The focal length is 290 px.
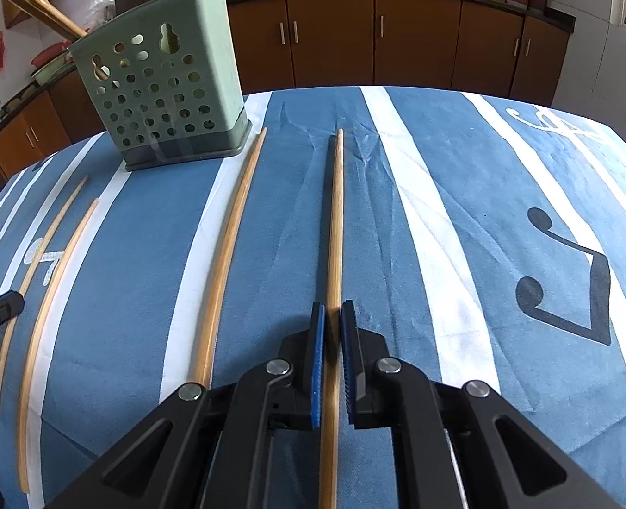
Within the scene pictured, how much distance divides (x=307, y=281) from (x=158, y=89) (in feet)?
0.59

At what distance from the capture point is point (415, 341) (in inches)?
4.74

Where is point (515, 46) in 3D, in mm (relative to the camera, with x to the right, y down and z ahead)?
(1008, -1046, 875)

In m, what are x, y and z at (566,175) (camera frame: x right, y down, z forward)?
(0.236, -0.071, 0.181)

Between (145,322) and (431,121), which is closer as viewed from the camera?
(145,322)

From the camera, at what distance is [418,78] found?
1.14m

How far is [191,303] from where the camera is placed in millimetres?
143

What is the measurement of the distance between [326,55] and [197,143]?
118.0 cm

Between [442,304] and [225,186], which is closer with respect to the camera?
[442,304]

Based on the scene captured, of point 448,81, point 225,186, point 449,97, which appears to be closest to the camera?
point 225,186

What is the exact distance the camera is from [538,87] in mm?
1030

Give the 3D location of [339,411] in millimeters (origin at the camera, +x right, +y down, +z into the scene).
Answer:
(10, 66, 106)

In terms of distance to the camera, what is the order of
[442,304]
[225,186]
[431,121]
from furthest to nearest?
1. [431,121]
2. [225,186]
3. [442,304]

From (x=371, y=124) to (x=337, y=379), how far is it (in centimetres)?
21.1

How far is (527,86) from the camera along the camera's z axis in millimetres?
1041

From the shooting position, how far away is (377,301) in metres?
0.13

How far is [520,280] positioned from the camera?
5.10 inches

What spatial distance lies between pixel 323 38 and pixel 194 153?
45.83 inches

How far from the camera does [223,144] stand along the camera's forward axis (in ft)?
0.70

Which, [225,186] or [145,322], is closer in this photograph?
[145,322]

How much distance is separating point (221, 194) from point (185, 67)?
98 mm

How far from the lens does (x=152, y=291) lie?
0.488ft

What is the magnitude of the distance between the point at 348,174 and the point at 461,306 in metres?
0.12
